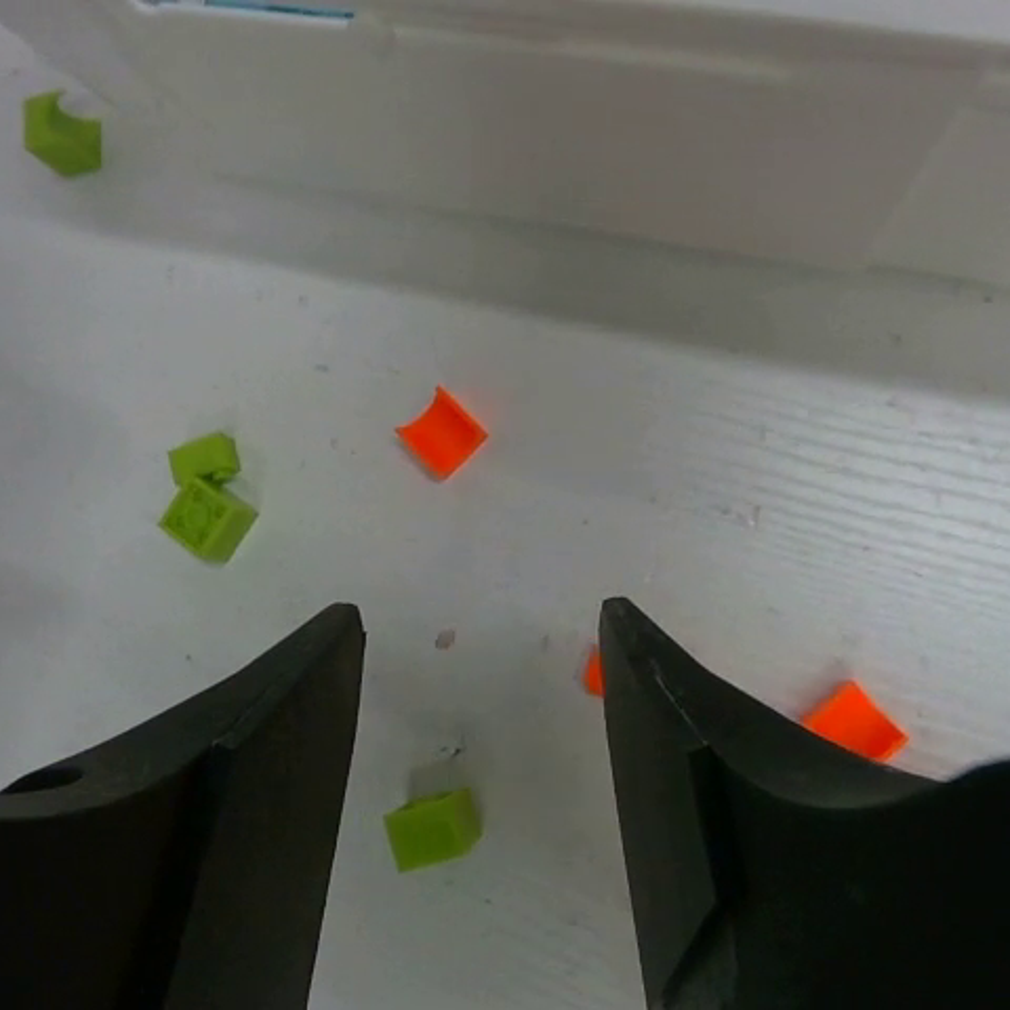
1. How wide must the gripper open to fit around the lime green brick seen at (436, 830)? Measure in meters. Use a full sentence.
From the image, the width of the lime green brick seen at (436, 830) is estimated at 0.014 metres.
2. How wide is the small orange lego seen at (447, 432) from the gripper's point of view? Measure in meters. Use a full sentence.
The width of the small orange lego seen at (447, 432) is 0.017 metres.
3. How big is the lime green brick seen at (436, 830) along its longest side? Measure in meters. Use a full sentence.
The estimated length of the lime green brick seen at (436, 830) is 0.021 metres.
